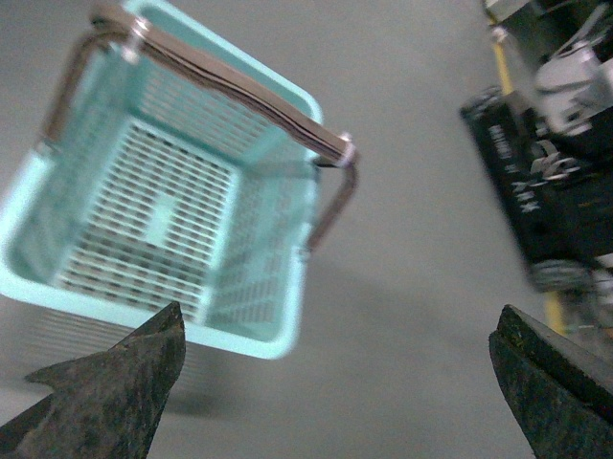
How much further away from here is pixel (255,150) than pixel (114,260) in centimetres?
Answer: 10.7cm
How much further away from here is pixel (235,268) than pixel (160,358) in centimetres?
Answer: 44.7cm
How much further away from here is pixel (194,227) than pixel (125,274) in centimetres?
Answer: 8.2cm
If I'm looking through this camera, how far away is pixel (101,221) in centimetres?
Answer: 49.8cm
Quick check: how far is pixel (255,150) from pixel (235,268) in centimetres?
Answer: 19.0cm
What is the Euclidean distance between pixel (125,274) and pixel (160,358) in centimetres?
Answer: 45.4cm
